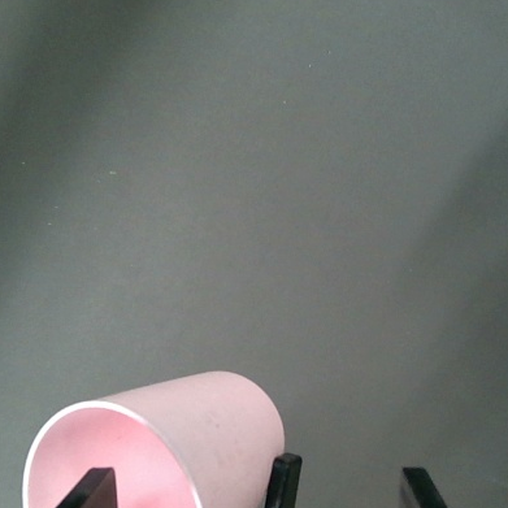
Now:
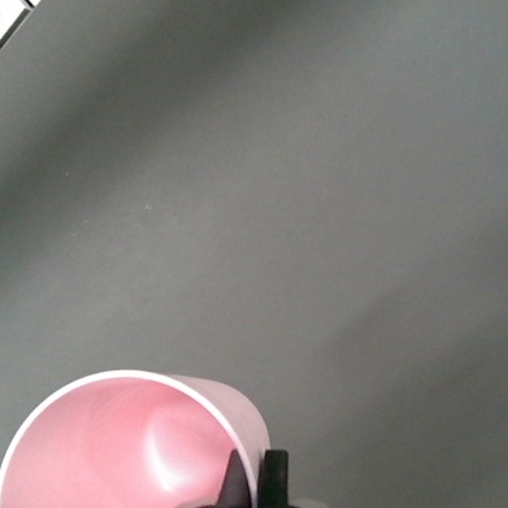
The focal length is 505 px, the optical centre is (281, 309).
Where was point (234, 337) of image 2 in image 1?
[237, 279]
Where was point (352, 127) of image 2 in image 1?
[294, 20]
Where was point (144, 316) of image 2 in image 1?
[142, 285]
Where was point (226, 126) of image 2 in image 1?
[165, 61]
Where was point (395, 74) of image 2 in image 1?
out of view
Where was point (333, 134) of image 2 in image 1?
[276, 34]
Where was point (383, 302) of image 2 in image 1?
[378, 196]
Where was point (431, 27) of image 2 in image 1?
out of view
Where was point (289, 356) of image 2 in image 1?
[298, 283]
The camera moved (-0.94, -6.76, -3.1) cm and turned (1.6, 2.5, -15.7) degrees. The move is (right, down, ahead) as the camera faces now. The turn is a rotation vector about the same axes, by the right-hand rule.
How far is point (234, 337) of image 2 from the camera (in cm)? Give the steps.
Same point in image 1: (237, 279)
Lens distortion: small
Corrected for the turn = (237, 279) rotated by (-1.6, -2.5, 15.7) degrees = (223, 279)
Parallax in y = 279 - 337 = -58 px
Pixels from centre = 279 - 309 = -30 px
Depth = (focal length · move down - pixels from centre · move ahead) / parallax = (505 · (-6.76) - (-30) · (-3.1)) / (-58) = (-3413.8 - 93) / (-58) = -3506.8 / (-58) = 60.5 cm
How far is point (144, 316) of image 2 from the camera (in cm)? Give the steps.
Same point in image 1: (142, 285)
Lens distortion: small
Corrected for the turn = (142, 285) rotated by (-1.6, -2.5, 15.7) degrees = (129, 259)
Parallax in y = 259 - 316 = -57 px
Pixels from centre = 259 - 309 = -50 px
Depth = (focal length · move down - pixels from centre · move ahead) / parallax = (505 · (-6.76) - (-50) · (-3.1)) / (-57) = (-3413.8 - 155) / (-57) = -3568.8 / (-57) = 62.6 cm
